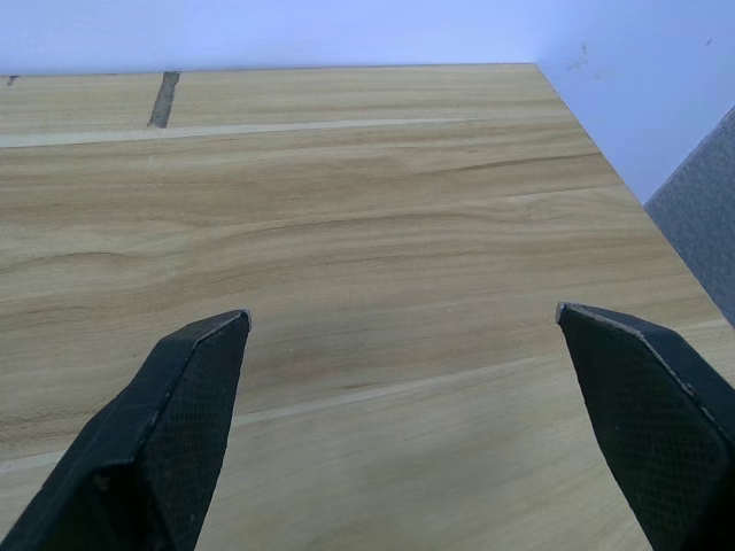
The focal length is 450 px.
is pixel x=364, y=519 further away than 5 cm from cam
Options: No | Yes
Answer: Yes
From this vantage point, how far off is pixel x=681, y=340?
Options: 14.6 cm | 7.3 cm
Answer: 7.3 cm
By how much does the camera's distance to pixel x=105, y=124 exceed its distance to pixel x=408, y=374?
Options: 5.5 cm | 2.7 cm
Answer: 5.5 cm
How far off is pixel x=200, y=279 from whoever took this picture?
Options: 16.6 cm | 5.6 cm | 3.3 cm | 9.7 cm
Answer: 16.6 cm
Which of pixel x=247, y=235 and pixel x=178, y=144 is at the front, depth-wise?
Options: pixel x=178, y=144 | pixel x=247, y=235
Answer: pixel x=247, y=235
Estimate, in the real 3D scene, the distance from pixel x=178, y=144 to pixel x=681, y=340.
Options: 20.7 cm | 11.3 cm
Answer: 20.7 cm
